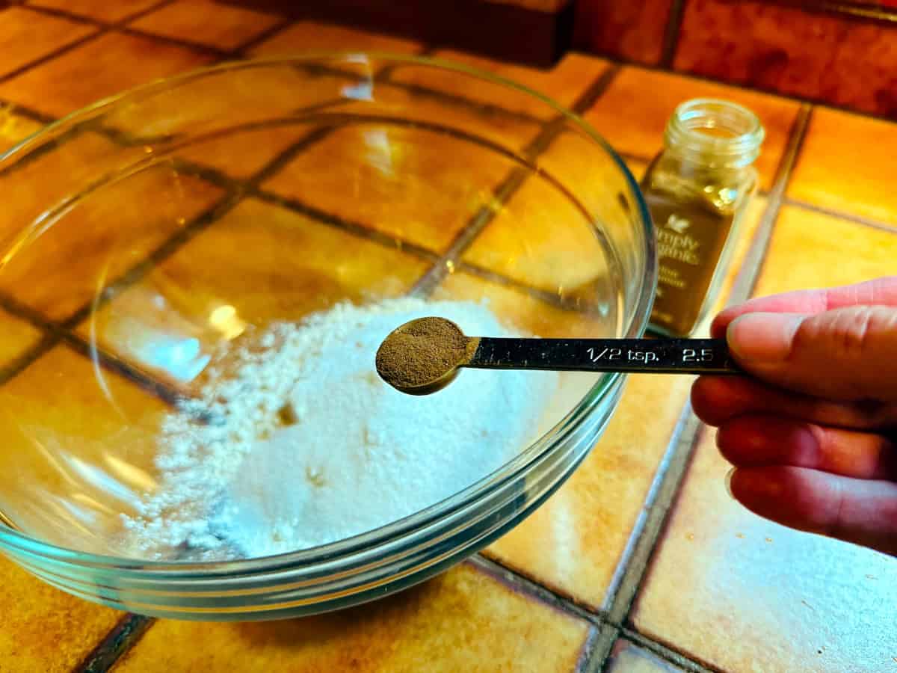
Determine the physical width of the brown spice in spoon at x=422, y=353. 1.8 centimetres
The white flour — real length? 13.4 centimetres
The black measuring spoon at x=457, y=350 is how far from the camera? 25.6 centimetres
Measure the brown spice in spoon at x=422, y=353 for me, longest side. 2.8 centimetres
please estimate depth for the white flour 28.7 centimetres
